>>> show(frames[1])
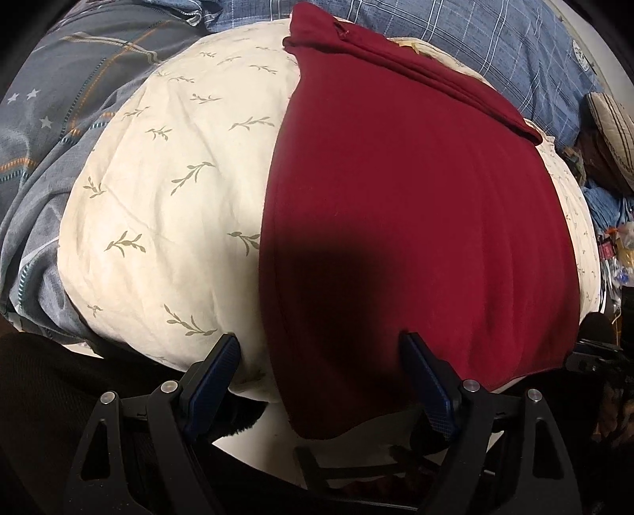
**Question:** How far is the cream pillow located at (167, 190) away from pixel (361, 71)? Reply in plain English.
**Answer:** Straight-line distance, the cream pillow located at (167, 190) to pixel (361, 71): 0.195 meters.

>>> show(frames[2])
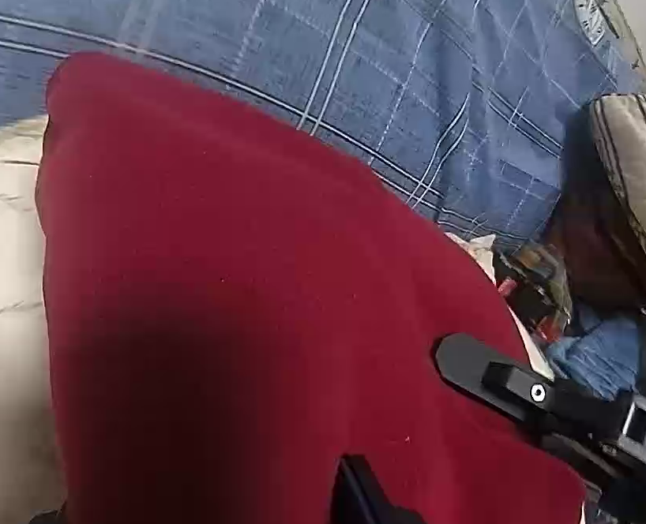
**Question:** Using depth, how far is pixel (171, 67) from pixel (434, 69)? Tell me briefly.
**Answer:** Straight-line distance, pixel (171, 67) to pixel (434, 69): 0.237 meters.

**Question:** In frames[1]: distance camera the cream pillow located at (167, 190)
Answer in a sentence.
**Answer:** The distance from the camera to the cream pillow located at (167, 190) is 0.106 meters.

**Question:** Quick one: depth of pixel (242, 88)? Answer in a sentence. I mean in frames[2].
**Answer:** Seen from the camera, pixel (242, 88) lies at a depth of 0.334 meters.

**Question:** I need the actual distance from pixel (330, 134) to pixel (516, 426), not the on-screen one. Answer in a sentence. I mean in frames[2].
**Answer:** Measured in 3D, the distance from pixel (330, 134) to pixel (516, 426) is 0.294 meters.

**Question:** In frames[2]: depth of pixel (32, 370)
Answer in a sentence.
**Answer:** The estimated depth of pixel (32, 370) from the camera is 0.169 meters.

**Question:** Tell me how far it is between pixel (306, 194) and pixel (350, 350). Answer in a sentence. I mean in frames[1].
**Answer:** The estimated distance from pixel (350, 350) to pixel (306, 194) is 0.076 meters.

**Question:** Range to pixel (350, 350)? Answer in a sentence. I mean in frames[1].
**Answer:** The picture puts pixel (350, 350) at a depth of 0.106 meters.

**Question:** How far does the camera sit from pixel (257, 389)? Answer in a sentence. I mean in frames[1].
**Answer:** Pixel (257, 389) appears at a camera distance of 0.118 meters.

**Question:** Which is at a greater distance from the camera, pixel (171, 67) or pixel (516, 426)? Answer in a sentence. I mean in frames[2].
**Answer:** Between pixel (171, 67) and pixel (516, 426), the more distant from the lens is pixel (171, 67).

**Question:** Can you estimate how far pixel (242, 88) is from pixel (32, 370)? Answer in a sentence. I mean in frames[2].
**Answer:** The distance from pixel (32, 370) to pixel (242, 88) is 0.244 meters.

